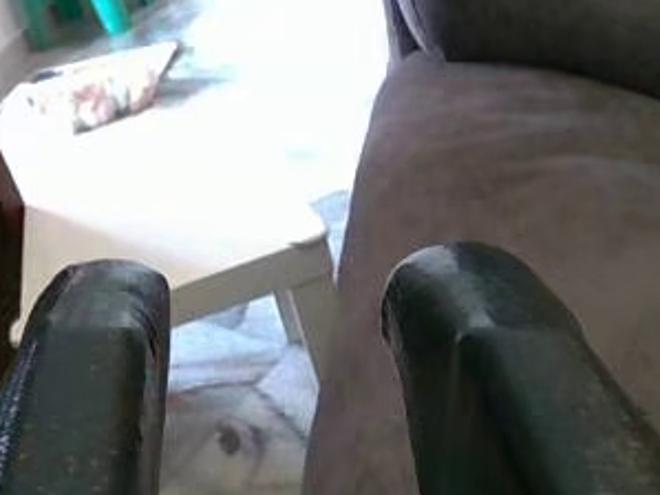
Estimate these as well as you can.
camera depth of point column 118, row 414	0.07 m
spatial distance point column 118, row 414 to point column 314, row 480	0.33 m
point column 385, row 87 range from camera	0.74 m
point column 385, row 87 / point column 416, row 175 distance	0.20 m
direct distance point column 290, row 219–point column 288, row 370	0.38 m
